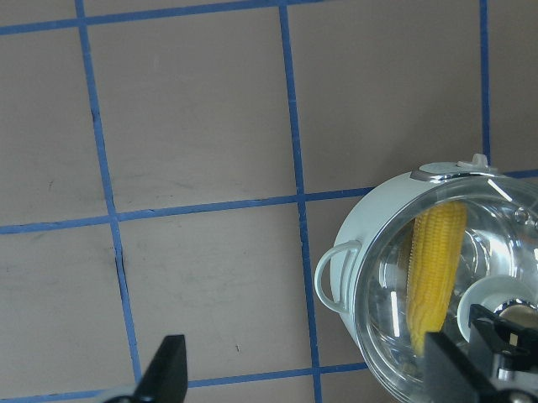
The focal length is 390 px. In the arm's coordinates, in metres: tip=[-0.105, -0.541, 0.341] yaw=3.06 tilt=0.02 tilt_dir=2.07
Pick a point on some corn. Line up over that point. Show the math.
Corn: at (440, 227)
Spot straight below the gripper: (277, 214)
Offset right in the picture ≈ 0.169 m
Offset up in the picture ≈ 0.000 m
Picture right, in the arm's axes = (cos(yaw), sin(yaw)) = (cos(3.06), sin(3.06)) = (-0.997, 0.082)
Picture up, in the arm's axes = (-sin(yaw), cos(yaw)) = (-0.082, -0.997)
Move = offset right × picture right + offset up × picture up = 0.169 × (-0.997, 0.082) + 0.000 × (-0.082, -0.997) = (-0.168, 0.014) m
Target = tip + move = (-0.105, -0.541) + (-0.168, 0.014) = (-0.273, -0.527) m
Length of the move = √((-0.168)² + 0.014²) = 0.169 m
Lined up before the move (within 0.02 m)? 0.169 ≥ 0.02, so no
